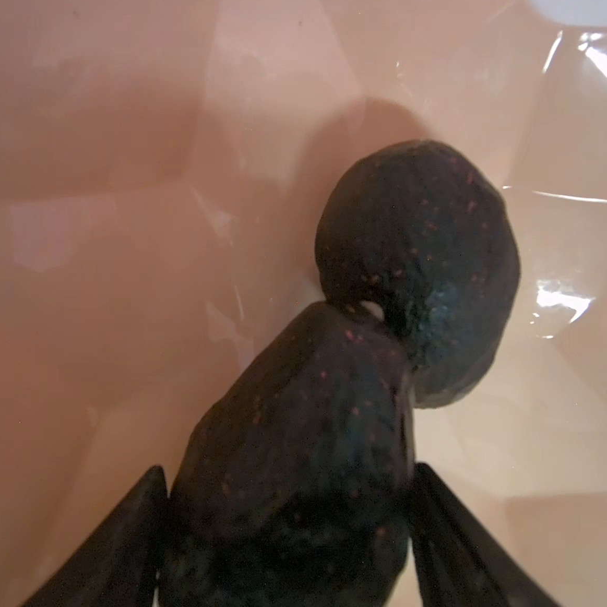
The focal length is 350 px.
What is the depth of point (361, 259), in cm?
10.3
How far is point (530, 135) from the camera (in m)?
0.130
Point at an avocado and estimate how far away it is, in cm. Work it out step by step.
Location: (415, 238)
Opposite edges: (348, 169), (497, 346)
Size in the image = √((497 − 348)² + (346 − 169)²) = 231 px
Real size ≈ 6.8 cm
Distance from the camera = focal length × real size ÷ size in the image = 350 × 6.8 ÷ 231 = 10.3 cm
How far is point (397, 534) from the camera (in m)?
0.079
